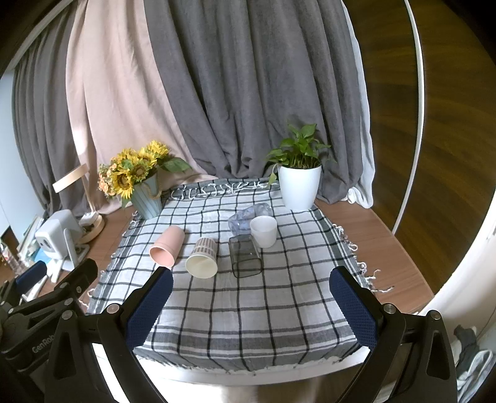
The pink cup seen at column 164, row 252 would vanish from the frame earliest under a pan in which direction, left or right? Right.
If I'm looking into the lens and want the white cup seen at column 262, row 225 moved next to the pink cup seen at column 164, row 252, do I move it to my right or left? Right.
